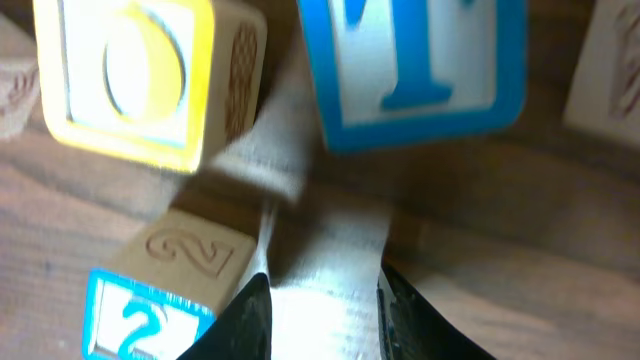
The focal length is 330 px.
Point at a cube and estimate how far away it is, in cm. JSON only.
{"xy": [418, 61], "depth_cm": 4.7}
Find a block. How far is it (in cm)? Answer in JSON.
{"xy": [150, 61], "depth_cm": 5.2}
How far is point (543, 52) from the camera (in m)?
0.072
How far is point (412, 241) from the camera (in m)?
0.091
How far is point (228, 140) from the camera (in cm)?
6.8
